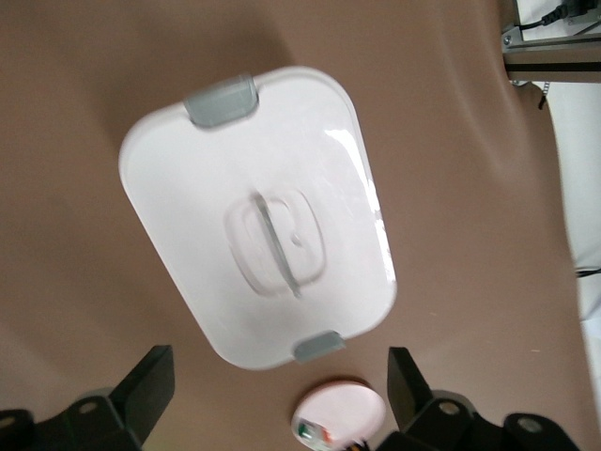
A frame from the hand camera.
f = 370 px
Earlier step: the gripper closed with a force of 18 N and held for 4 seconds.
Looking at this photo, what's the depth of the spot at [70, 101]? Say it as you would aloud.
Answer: four hundred forty millimetres
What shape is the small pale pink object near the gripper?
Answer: It is round, like a disc.
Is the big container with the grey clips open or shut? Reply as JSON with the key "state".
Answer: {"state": "shut"}
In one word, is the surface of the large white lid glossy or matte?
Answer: Glossy
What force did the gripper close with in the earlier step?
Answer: 18 N
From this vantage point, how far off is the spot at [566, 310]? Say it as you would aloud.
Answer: seven hundred forty-two millimetres
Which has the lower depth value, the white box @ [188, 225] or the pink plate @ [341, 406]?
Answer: the white box
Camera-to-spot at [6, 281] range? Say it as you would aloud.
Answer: five hundred nine millimetres
